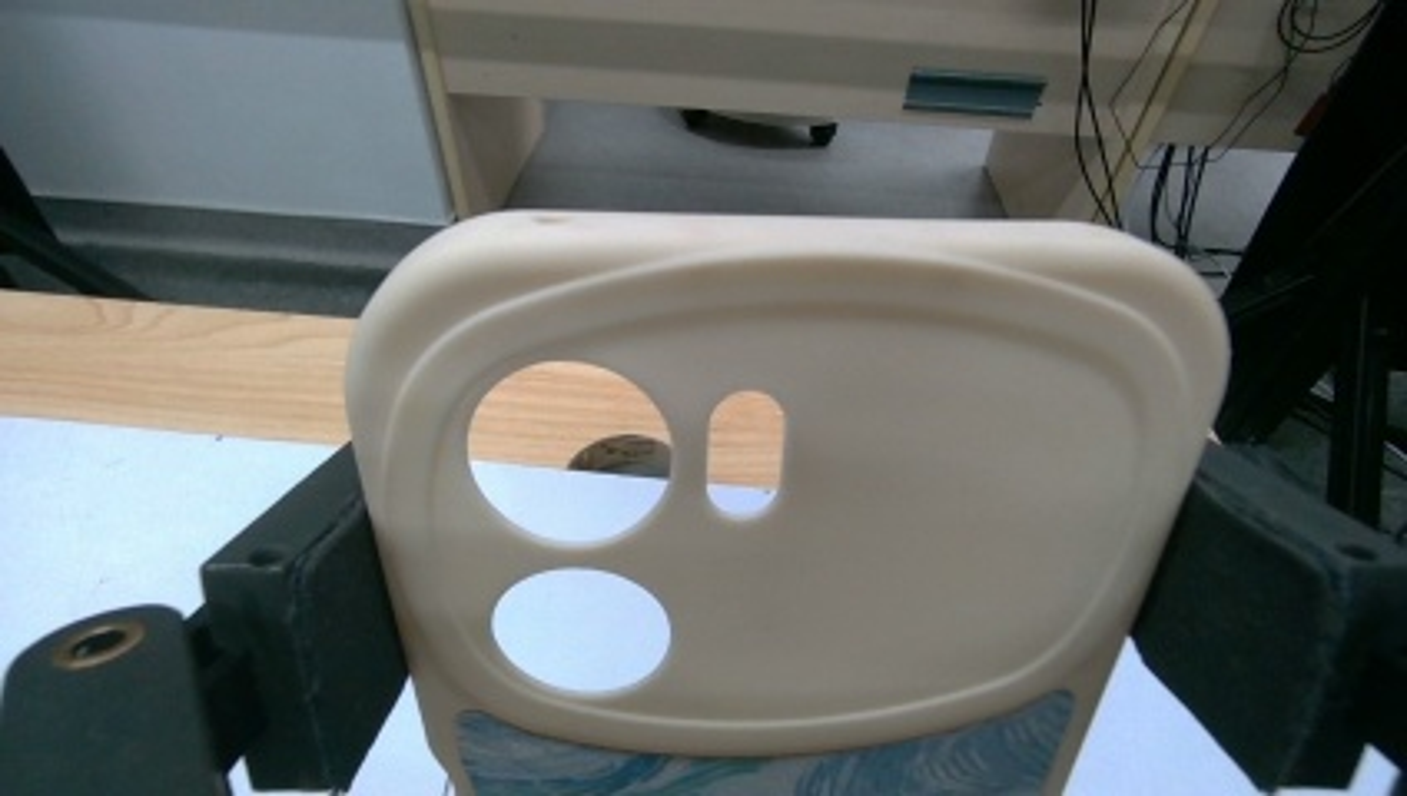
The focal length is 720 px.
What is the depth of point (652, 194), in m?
1.645
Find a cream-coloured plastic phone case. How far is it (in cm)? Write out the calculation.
Location: (791, 499)
Edges: (370, 504), (1176, 504)
Size in pixels = 1176 - 370 = 806 px
Real size ≈ 8.0 cm
Depth = focal length · real size / size in pixels = 720 · 8.0 / 806 = 7.1 cm
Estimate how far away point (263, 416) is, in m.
0.300
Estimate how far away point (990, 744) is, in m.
0.085
